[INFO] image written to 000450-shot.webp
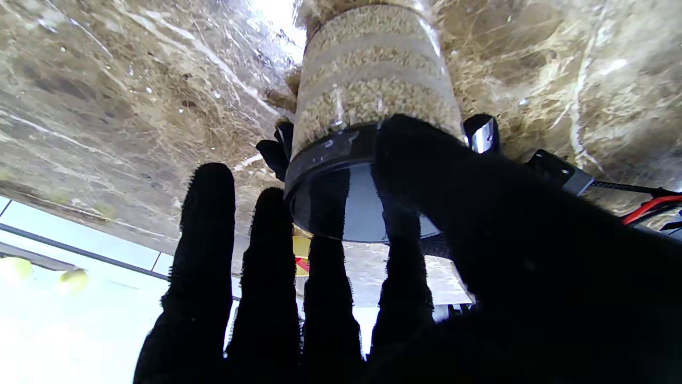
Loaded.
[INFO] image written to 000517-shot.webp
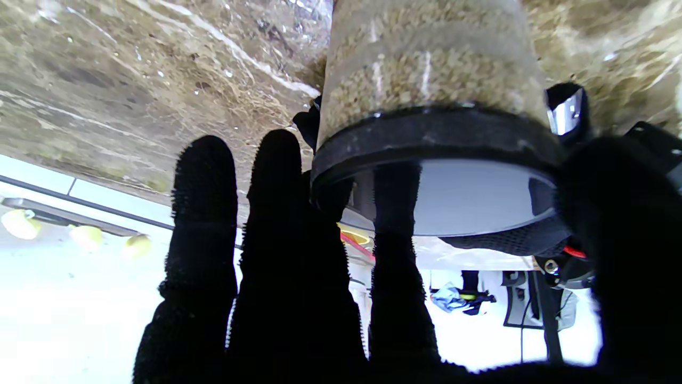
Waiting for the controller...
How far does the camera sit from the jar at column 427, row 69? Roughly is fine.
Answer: 8 cm
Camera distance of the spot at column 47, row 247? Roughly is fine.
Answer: 44 cm
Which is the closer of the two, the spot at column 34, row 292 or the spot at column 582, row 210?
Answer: the spot at column 582, row 210
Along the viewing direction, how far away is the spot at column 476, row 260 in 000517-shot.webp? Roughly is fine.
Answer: 68 cm
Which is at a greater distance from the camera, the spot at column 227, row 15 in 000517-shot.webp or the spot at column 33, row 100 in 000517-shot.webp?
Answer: the spot at column 33, row 100 in 000517-shot.webp
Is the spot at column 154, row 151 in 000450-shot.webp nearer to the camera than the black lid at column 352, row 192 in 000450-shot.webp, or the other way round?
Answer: the black lid at column 352, row 192 in 000450-shot.webp
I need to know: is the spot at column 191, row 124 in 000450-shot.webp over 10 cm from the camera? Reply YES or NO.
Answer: YES
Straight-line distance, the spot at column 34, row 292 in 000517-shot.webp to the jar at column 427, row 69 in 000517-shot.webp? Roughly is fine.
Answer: 60 cm
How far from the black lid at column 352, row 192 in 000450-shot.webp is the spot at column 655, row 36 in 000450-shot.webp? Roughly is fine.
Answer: 19 cm
